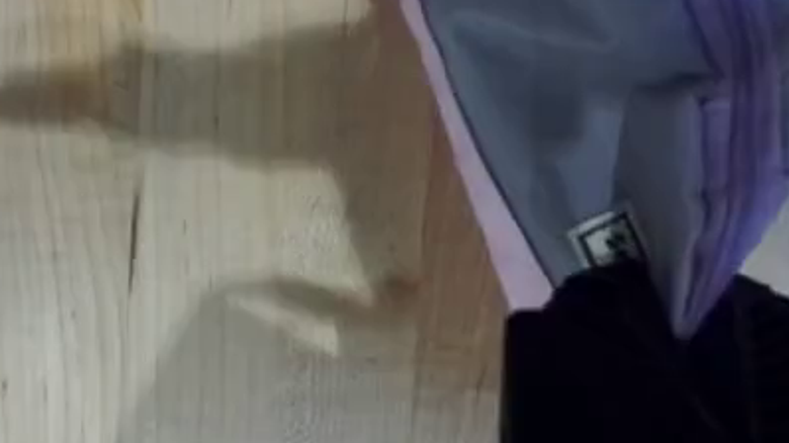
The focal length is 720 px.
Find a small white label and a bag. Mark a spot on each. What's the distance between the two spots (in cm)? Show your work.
Small white label: at (604, 238), depth ≈ 18.9 cm
Bag: at (613, 18), depth ≈ 17.9 cm
Offset in the image plane ≈ 5.5 cm
Depth offset = 18.9 − 17.9 = 1.0 cm
Straight-line distance = √(offset in the image plane² + depth offset²) = √(5.5² + 1.0²) = 5.6 cm
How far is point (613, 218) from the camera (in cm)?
18.8
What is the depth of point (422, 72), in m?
0.24
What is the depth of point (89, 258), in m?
0.22
